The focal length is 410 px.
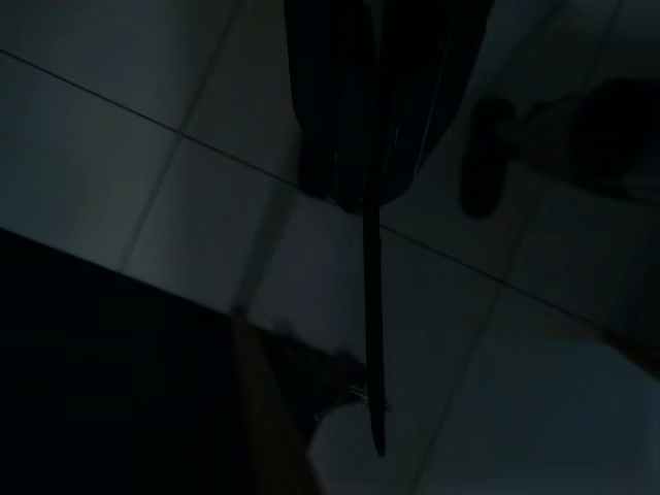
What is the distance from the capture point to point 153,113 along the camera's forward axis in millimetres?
637

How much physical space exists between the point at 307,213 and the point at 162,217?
0.231 m

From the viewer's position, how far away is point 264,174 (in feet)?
2.160

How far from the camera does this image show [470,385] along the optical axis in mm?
726

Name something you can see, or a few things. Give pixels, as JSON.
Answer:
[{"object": "thin strap", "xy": [373, 329]}]

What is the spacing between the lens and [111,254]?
2.104ft

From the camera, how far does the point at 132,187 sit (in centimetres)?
64.0

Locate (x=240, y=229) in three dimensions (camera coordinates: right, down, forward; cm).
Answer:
(-14.5, -4.1, 65.9)

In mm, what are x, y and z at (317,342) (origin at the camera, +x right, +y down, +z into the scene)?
(-22, 147, 681)

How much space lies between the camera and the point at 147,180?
64.1cm

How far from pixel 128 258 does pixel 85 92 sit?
266 millimetres

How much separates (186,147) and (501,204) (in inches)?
21.10

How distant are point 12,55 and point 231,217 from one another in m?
0.406

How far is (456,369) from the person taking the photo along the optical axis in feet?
2.362

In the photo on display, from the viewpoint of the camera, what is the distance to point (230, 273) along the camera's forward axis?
659mm
